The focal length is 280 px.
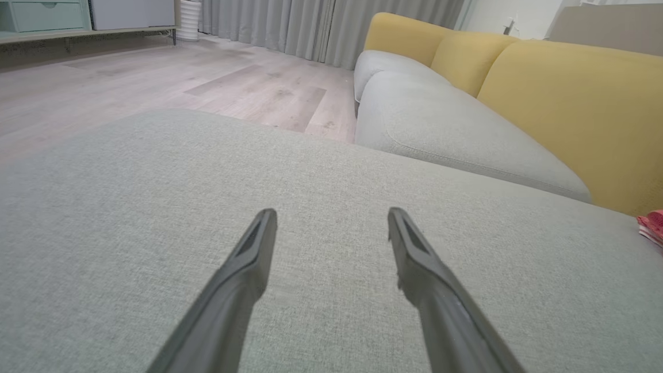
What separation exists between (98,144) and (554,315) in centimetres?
48.7

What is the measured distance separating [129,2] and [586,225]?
266.4 cm

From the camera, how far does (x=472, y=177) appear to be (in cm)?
45.4

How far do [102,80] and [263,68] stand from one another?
130.9 cm

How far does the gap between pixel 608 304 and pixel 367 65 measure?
190.9 cm

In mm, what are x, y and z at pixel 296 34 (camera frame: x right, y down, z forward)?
(-422, -1823, 3392)

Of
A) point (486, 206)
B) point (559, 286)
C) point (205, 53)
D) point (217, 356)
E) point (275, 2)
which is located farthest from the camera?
point (275, 2)

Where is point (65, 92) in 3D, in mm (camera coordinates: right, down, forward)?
(-1220, -431, 1241)

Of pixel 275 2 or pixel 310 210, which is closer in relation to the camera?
pixel 310 210

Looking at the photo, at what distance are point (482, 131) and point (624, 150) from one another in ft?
1.101

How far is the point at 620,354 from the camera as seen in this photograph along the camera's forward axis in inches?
7.96

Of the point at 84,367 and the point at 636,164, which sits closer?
the point at 84,367

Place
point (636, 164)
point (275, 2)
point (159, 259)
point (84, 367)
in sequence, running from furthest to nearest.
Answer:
point (275, 2)
point (636, 164)
point (159, 259)
point (84, 367)

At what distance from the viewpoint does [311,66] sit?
3089mm

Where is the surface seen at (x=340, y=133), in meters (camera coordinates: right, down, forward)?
(0.049, -0.288, 1.546)

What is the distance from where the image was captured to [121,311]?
0.163 m

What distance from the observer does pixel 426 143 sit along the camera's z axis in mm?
648

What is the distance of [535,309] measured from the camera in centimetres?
22.1

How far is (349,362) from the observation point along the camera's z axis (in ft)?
0.541

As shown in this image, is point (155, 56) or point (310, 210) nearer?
point (310, 210)

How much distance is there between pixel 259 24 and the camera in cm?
338.4

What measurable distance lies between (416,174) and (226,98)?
151.6cm

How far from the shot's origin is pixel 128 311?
164 mm
